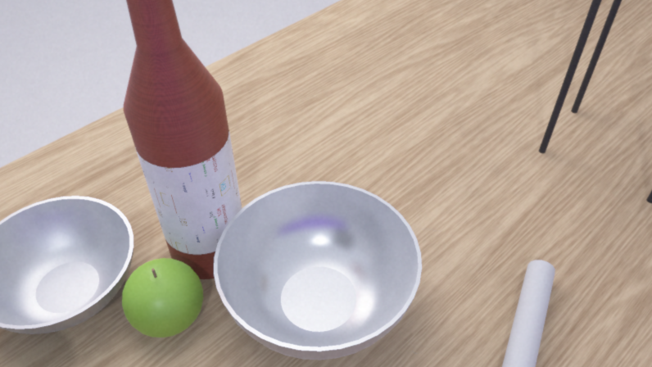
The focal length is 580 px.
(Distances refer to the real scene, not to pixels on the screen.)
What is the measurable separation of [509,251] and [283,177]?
9.96 inches

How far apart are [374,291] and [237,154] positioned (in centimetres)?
24.5

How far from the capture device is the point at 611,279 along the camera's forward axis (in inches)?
21.75

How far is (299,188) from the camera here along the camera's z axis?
0.547m

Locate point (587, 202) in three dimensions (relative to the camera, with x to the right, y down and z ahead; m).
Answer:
(0.281, 0.021, 0.621)

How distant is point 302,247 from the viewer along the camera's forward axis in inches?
22.24

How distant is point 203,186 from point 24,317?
21.1 cm

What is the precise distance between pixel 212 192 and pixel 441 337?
0.237m

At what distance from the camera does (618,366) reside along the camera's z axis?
19.35 inches

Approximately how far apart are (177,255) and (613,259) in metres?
0.422

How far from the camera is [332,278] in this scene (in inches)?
21.64

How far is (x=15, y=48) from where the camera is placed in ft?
7.083

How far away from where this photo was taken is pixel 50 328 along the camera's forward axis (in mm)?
469

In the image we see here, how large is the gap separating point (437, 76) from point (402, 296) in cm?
38.1

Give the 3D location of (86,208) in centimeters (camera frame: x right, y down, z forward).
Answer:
(-23.3, 2.4, 56.2)

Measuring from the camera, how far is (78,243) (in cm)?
57.0

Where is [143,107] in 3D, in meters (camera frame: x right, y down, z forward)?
(-0.131, -0.054, 0.415)

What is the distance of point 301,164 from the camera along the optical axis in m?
0.663
